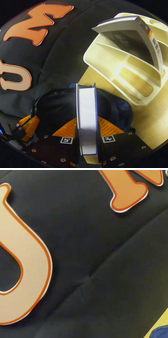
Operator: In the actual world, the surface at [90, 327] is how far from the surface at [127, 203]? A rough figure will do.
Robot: 39 cm.
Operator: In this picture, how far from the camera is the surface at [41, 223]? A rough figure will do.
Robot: 37 cm.
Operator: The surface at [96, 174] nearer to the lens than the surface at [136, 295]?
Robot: Yes.
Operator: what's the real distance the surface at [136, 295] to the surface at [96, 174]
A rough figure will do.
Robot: 40 cm.
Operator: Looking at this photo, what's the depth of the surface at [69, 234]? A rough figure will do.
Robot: 39 cm.
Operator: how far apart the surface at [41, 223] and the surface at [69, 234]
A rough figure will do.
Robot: 7 cm.
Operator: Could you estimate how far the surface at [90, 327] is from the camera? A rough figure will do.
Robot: 44 cm.
